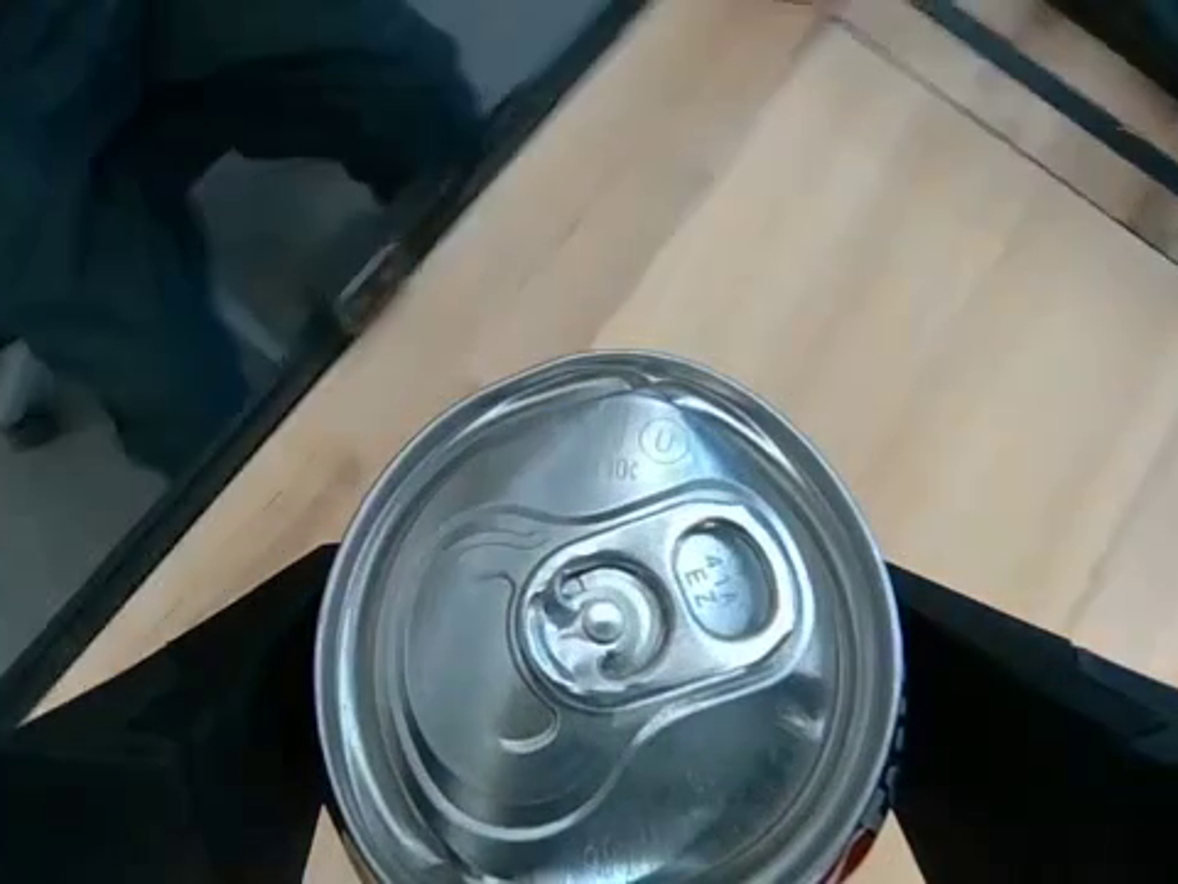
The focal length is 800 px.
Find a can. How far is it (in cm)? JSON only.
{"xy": [607, 634], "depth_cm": 6.9}
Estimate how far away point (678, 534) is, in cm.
7.2
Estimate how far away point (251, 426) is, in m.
0.408
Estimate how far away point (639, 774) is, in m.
0.066
